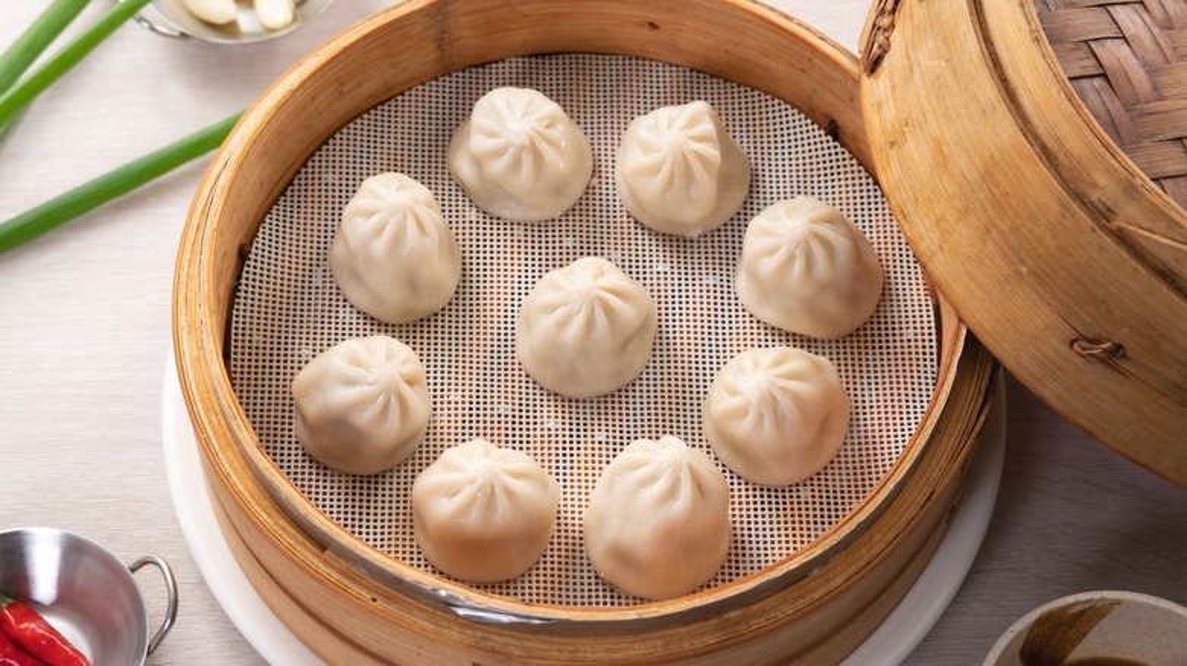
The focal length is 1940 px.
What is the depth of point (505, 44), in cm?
66.0
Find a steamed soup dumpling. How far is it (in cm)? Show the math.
Location: (658, 519)
Edge pixels: (641, 596), (676, 438)
Span in pixels = sqrt((676 - 641)**2 + (596 - 438)**2) = 162 px
Physical span ~ 4.8 cm
Distance from the camera = focal length * physical span / span in pixels = 1940 * 4.8 / 162 = 57.5 cm
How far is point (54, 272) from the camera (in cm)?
68.7
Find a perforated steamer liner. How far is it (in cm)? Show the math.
Location: (522, 256)
Edge pixels: (236, 298), (930, 335)
Span in pixels = sqrt((930 - 236)**2 + (335 - 298)**2) = 695 px
Physical span ~ 22.4 cm
Distance from the camera = focal length * physical span / span in pixels = 1940 * 22.4 / 695 = 62.5 cm
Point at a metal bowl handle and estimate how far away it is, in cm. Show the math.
Location: (168, 596)
Edge pixels: (157, 557), (160, 643)
Span in pixels = sqrt((160 - 157)**2 + (643 - 557)**2) = 86 px
Physical span ~ 2.7 cm
Distance from the camera = focal length * physical span / span in pixels = 1940 * 2.7 / 86 = 60.9 cm
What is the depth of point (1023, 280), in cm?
52.6
